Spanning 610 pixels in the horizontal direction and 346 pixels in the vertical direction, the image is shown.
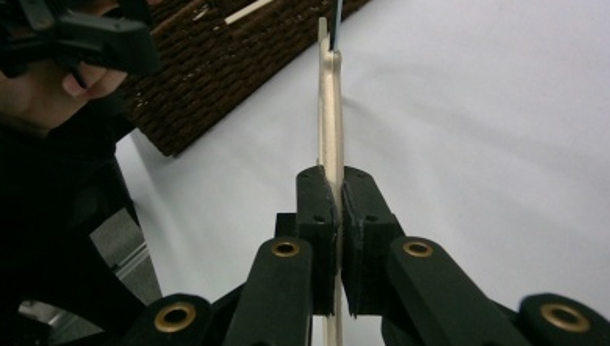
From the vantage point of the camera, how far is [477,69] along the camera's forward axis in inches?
11.18

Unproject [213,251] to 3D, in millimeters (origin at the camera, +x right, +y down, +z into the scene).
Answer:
(-76, 65, 280)

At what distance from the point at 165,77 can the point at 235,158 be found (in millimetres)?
120

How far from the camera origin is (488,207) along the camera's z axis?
20.2 centimetres

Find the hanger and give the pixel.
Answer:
[329,118]

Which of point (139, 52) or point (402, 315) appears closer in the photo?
point (402, 315)

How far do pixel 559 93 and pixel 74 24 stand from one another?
29.1 cm

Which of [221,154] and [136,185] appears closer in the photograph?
[221,154]

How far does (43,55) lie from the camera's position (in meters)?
0.164

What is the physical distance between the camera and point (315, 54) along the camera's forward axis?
430mm

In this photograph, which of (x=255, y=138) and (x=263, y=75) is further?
(x=263, y=75)

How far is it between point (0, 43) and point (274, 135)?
0.736 feet

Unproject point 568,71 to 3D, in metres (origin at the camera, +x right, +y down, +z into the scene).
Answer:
(0.188, -0.073, 0.242)

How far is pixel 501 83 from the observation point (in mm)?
262

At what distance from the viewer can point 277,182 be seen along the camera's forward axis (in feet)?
0.990

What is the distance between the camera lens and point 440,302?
5.4cm

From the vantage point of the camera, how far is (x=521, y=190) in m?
0.200

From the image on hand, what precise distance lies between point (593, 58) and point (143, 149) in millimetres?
490
